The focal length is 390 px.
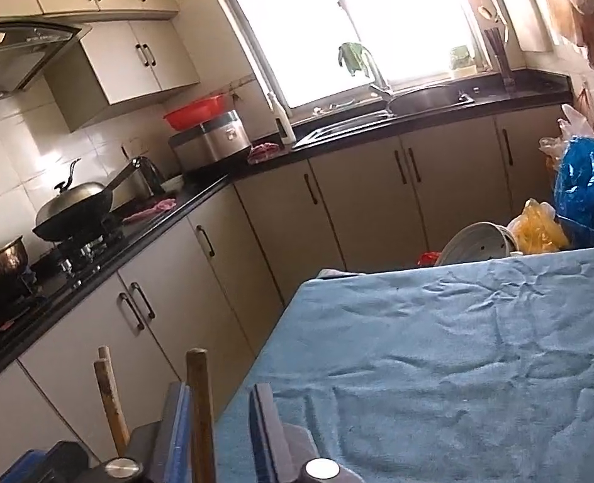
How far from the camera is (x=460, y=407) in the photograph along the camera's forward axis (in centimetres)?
29.8

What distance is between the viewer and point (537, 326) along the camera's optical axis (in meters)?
0.347

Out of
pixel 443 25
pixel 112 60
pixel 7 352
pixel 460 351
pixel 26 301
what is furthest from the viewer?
pixel 443 25

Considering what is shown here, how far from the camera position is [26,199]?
1255 mm

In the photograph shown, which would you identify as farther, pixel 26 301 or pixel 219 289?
pixel 219 289

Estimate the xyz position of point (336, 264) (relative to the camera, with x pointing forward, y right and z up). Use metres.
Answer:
(1.670, 0.174, -0.095)

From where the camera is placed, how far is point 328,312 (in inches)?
19.88

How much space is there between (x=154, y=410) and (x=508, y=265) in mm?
1015

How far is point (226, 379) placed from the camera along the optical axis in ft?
4.465

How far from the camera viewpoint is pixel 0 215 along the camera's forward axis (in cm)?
113.8

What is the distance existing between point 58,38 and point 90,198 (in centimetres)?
60.3

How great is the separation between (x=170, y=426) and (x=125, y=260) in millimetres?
1053

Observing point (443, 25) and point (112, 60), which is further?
point (443, 25)

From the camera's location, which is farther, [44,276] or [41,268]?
[41,268]

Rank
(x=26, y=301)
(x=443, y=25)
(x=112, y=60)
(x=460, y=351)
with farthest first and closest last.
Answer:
(x=443, y=25) → (x=112, y=60) → (x=26, y=301) → (x=460, y=351)

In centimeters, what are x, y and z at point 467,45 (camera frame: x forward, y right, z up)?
(158.4, 87.5, 96.0)

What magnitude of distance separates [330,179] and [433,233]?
17.97 inches

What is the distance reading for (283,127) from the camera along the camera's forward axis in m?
1.775

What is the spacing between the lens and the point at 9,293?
866 mm

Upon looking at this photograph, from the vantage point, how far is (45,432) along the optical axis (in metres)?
0.677

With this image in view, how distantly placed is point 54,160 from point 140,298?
2.848 feet

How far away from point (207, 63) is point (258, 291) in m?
1.298

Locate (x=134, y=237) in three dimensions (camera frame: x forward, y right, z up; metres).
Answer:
(1.120, -0.499, 0.019)
